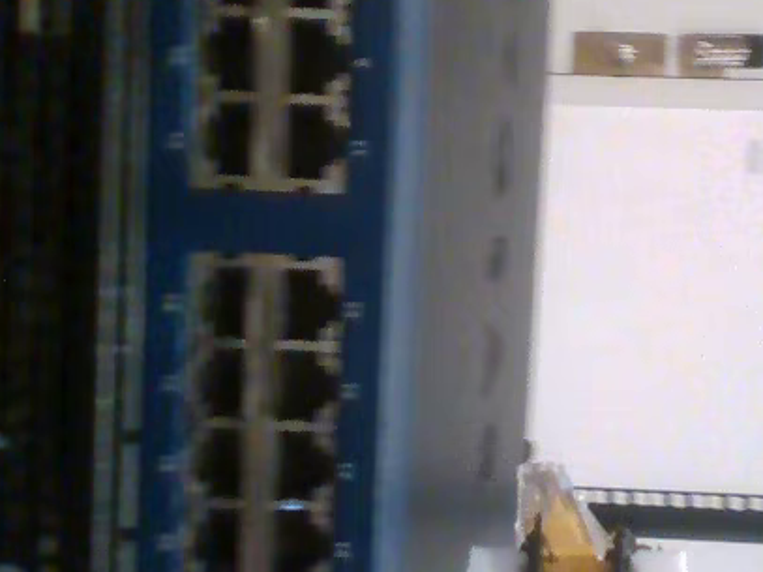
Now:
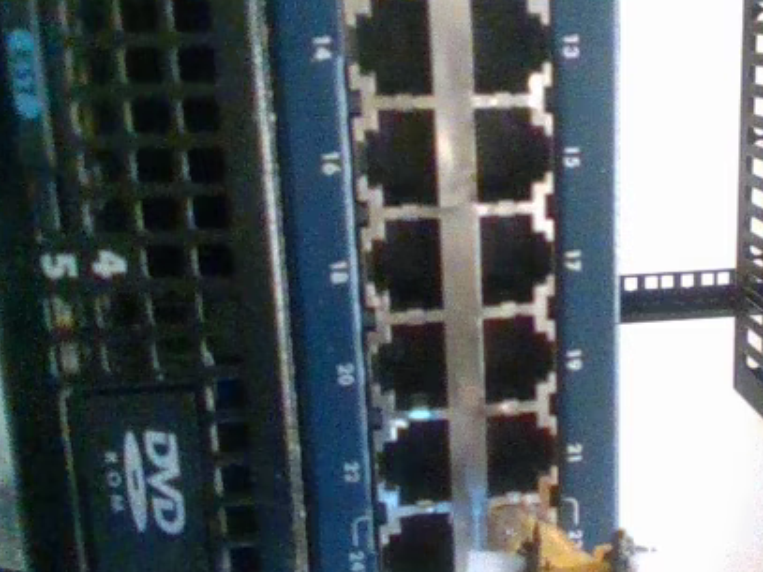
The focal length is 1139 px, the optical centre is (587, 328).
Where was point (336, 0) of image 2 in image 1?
[176, 268]
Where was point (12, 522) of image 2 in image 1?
out of view
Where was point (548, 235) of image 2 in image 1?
[326, 449]
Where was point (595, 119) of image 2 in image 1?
[365, 364]
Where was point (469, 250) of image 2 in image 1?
[264, 455]
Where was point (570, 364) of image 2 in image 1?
[340, 555]
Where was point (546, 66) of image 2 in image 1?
[328, 322]
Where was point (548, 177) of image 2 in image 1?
[328, 405]
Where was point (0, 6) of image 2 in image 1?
out of view
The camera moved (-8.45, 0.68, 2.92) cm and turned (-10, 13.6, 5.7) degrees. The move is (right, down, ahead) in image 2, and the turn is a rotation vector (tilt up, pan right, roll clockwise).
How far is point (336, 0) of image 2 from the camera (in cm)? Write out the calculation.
Same point in image 1: (176, 268)
Lens distortion: small
Corrected for the turn = (176, 268) rotated by (10, -13.6, -5.7) degrees = (-196, 106)
Shift in x = -196 - 336 = -532 px
Pixels from centre = -196 - 587 = -783 px
Depth = (focal length · move right - pixels from centre · move ahead) / shift = (1139 · (-8.45) - (-783) · 2.92) / (-532) = (-9624.55 - (-2286.36)) / (-532) = -7338.19 / (-532) = 13.8 cm
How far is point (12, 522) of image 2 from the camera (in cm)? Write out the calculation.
Same point in image 1: out of view, so can't triangulate
Estimated depth ≈ 13.7 cm
